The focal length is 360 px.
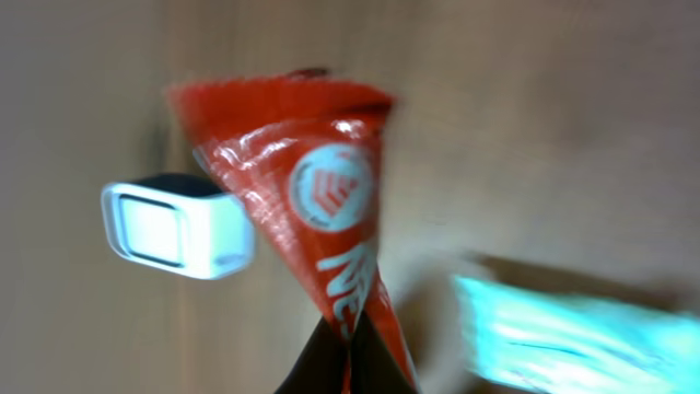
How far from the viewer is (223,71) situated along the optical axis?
336 millimetres

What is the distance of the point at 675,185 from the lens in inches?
7.21

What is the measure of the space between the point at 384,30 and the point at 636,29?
141mm

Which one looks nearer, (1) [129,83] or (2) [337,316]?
(2) [337,316]

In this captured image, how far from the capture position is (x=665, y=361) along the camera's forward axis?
0.674 feet

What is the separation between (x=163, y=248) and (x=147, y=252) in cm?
2.4

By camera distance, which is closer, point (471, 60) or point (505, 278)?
point (471, 60)

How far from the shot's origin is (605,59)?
0.186m

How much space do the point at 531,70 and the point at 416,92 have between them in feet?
0.234

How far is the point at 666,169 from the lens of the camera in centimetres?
18.3

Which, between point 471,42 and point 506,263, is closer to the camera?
point 471,42

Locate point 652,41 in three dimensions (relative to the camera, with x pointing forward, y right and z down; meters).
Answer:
(0.174, 0.151, -0.077)

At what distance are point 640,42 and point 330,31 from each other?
0.189 metres

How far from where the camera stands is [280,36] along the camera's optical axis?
11.47 inches

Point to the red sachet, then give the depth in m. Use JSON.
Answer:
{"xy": [329, 208], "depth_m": 0.078}

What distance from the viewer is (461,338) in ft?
0.901

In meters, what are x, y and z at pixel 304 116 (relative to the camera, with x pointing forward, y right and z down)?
(0.077, -0.009, -0.017)

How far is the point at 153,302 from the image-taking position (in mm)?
513
